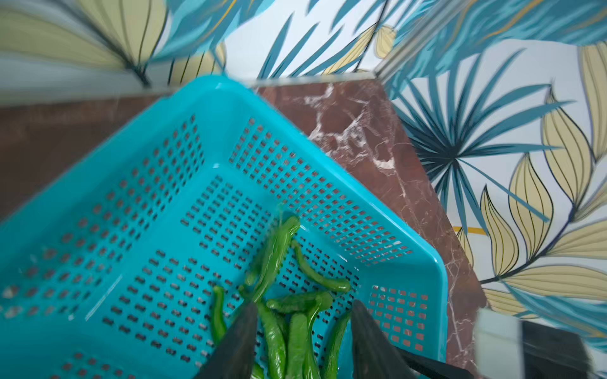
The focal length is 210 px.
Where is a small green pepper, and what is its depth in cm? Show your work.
Position in the image: (302, 302)
Opposite edges: (268, 307), (333, 298)
Size in the image = √((333 - 268)² + (307 - 298)²) = 66 px
Actual size ≈ 8.2 cm
Distance from the camera = focal length × actual size / size in the image = 210 × 8.2 / 66 = 26.1 cm
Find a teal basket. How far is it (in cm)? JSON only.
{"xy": [150, 225], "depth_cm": 21.8}
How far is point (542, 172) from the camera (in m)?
0.408
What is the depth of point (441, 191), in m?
0.565
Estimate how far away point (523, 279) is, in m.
0.484
